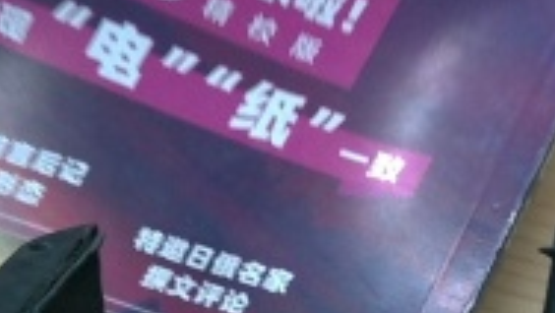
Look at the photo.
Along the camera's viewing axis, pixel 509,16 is 129 mm out.
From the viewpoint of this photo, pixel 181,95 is 122 mm away.
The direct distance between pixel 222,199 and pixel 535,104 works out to 58 mm.
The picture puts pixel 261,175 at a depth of 111 mm.
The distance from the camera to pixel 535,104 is 117 mm.
